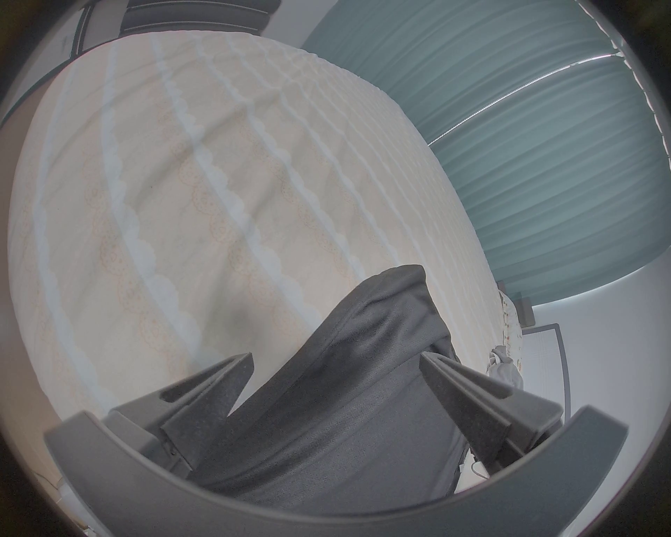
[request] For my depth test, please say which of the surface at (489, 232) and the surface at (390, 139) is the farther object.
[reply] The surface at (489, 232).
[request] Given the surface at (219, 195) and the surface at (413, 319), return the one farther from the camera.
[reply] The surface at (413, 319).
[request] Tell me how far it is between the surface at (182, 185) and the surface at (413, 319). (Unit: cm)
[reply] 26.3 cm.
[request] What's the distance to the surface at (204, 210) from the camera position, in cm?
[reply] 11.3 cm.
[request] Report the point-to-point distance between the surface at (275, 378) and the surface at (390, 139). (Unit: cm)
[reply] 56.5 cm.
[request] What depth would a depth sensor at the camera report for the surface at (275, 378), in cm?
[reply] 11.1 cm.
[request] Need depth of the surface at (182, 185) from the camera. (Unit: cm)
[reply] 10.4 cm.
